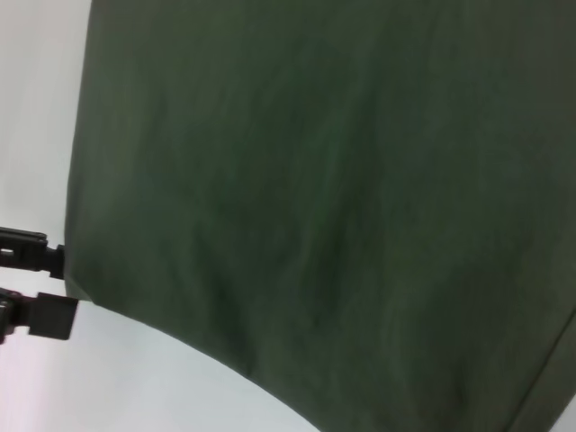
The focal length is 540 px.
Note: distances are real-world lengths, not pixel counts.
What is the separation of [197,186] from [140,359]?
10.7 cm

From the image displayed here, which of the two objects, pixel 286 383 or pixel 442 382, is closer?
pixel 442 382

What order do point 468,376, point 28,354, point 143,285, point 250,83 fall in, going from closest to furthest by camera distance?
1. point 468,376
2. point 250,83
3. point 143,285
4. point 28,354

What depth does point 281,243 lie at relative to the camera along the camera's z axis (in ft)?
0.749

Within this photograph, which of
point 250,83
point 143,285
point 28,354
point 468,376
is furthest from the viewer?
point 28,354

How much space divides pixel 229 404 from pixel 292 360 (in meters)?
0.051

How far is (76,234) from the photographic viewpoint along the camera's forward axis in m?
0.281

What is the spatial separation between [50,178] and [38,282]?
6.5 cm

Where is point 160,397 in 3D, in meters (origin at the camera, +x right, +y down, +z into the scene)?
(-0.068, 0.092, 0.281)

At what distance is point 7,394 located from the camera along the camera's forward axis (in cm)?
34.3

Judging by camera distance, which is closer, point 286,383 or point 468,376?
point 468,376

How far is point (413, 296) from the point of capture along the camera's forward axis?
196 mm

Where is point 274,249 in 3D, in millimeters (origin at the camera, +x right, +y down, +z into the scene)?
(-8, 13, 230)

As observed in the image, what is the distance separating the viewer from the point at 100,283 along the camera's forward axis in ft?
0.910

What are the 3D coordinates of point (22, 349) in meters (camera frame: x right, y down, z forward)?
(-0.168, 0.081, 0.341)

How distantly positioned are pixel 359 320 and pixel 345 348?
0.043 feet

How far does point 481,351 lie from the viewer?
0.190 meters

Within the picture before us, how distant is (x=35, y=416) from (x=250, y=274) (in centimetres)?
18.8

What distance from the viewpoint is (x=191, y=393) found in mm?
272

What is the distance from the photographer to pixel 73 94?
0.339m

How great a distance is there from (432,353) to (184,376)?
0.135 metres

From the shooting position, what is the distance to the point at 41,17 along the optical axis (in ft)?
1.205

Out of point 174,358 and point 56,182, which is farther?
point 56,182
